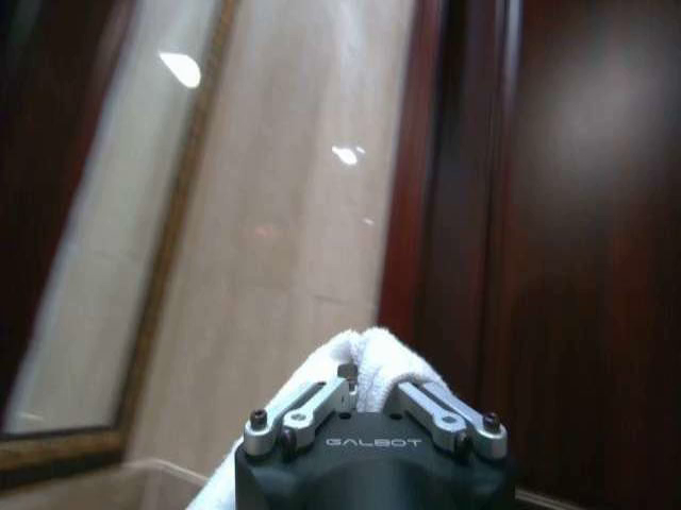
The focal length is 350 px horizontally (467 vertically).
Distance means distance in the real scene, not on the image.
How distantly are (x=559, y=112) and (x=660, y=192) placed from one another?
22.8cm

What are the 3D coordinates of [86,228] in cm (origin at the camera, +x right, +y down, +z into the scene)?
(-63.5, -5.6, 84.4)

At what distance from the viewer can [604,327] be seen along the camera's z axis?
66.2cm

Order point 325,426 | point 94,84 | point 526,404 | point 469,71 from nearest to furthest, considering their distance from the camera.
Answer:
point 325,426 < point 94,84 < point 526,404 < point 469,71

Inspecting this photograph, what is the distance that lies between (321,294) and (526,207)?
461mm

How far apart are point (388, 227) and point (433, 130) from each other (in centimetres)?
18.6

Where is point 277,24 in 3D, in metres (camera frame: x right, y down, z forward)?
(-0.181, -0.466, 0.915)

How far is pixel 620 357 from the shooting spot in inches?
25.40

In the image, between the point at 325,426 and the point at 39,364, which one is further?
the point at 39,364

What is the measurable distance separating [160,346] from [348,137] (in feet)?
1.66

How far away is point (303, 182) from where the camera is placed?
774mm

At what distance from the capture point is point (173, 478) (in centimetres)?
66.1

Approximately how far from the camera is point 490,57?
0.85m

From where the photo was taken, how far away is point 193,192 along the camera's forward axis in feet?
2.16

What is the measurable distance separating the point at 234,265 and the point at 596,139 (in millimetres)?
813

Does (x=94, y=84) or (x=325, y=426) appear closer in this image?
(x=325, y=426)

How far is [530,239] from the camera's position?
2.396 feet

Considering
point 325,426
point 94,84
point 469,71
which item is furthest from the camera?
point 469,71

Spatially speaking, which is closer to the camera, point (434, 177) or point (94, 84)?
point (94, 84)

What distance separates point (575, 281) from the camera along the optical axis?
2.271ft

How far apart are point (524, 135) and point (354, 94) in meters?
0.39

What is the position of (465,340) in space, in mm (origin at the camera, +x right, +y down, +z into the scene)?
(246, 125, 710)

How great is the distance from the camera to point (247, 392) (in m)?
0.69
